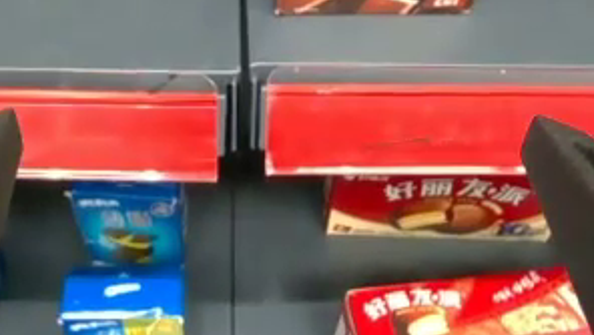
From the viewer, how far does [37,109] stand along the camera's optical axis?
0.270 meters

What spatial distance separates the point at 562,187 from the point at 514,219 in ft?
2.167

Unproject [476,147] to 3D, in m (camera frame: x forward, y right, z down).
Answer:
(0.321, 0.083, -0.009)

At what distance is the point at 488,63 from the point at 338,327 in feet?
1.480

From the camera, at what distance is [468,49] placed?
1.018 feet

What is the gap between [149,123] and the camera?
0.927 ft

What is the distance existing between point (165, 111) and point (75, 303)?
1.043 feet

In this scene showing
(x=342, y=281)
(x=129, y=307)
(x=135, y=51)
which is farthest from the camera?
(x=342, y=281)

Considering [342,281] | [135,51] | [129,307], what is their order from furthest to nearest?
[342,281] > [129,307] > [135,51]

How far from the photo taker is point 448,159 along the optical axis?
0.321m

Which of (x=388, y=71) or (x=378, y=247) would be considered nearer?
(x=388, y=71)

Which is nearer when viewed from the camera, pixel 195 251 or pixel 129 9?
pixel 129 9

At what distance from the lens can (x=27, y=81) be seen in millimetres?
273

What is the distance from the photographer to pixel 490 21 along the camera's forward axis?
32.3 centimetres

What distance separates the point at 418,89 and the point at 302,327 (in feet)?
1.468

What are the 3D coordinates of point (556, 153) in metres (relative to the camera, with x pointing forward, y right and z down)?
(0.119, 0.045, -0.002)

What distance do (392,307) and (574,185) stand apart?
507mm

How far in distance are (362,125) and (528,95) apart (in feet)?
0.252

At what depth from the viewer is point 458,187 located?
2.318 ft

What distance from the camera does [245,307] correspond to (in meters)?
0.702

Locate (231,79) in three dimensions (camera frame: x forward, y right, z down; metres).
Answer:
(0.286, -0.030, -0.039)

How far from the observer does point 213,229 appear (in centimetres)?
75.4

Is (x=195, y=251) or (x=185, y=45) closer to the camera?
(x=185, y=45)
